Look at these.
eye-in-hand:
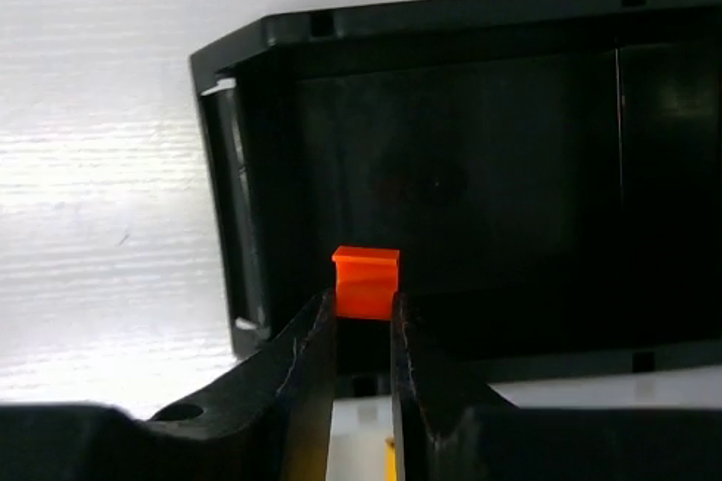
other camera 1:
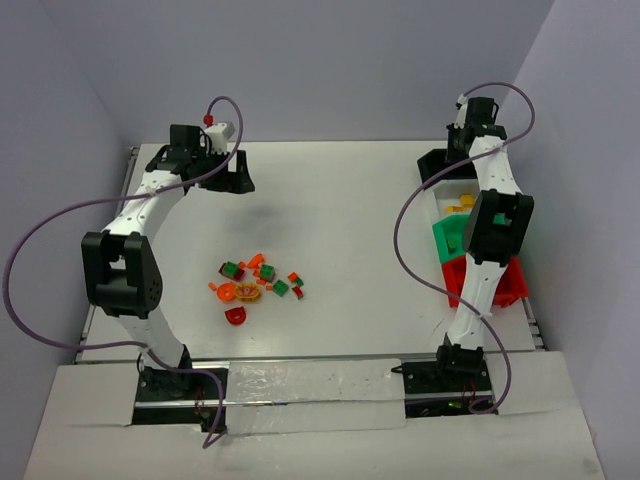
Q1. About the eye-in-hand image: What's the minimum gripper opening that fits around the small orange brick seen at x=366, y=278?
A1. 1.6 centimetres

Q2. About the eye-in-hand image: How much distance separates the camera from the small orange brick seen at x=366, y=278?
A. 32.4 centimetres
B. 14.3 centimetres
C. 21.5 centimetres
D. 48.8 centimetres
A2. B.

